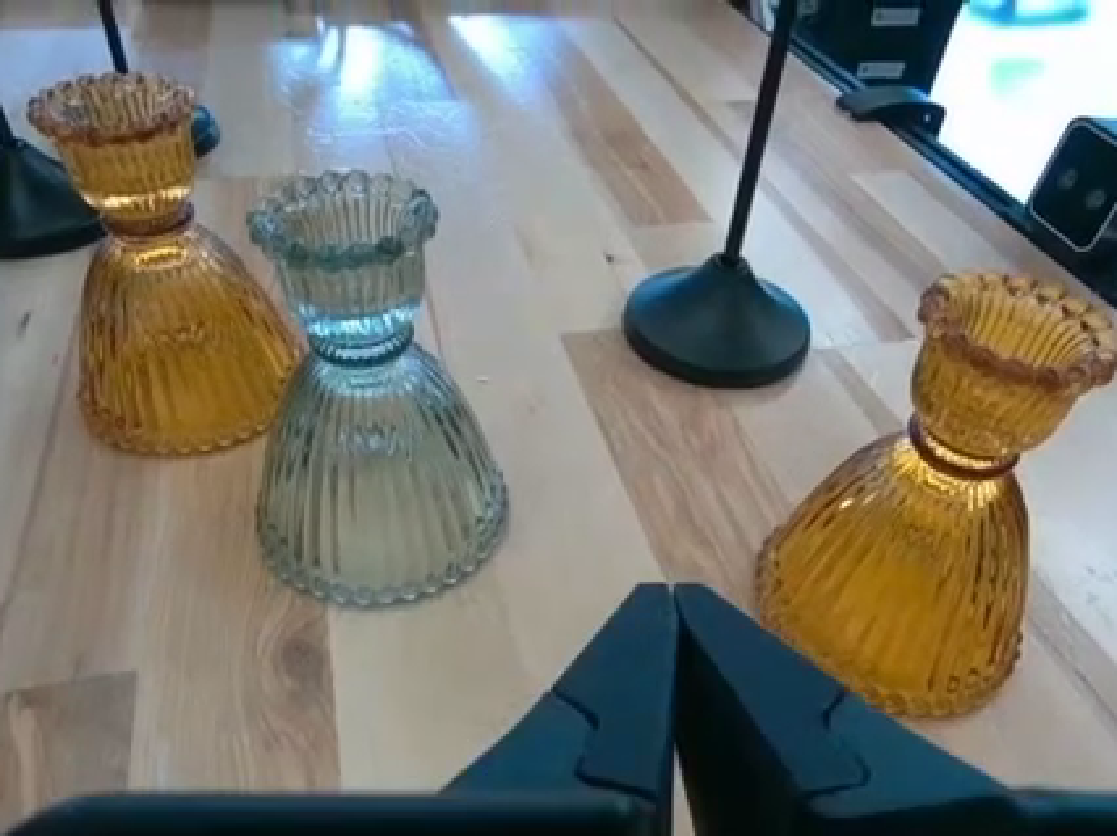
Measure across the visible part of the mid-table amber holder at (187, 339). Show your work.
Physical size ≈ 10.7 cm
Opposite edges: (138, 75), (204, 449)
Size in pixels = sqrt((204 - 138)^2 + (449 - 75)^2) = 380 px
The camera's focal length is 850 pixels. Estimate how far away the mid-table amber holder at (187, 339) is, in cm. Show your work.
Depth = focal length * physical size / size in pixels = 850 * 10.7 / 380 = 23.9 cm
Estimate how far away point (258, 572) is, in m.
0.235
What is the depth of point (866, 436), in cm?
29.6
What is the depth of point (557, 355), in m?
0.317
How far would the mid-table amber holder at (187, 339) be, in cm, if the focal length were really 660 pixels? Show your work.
Depth = focal length * physical size / size in pixels = 660 * 10.7 / 380 = 18.6 cm
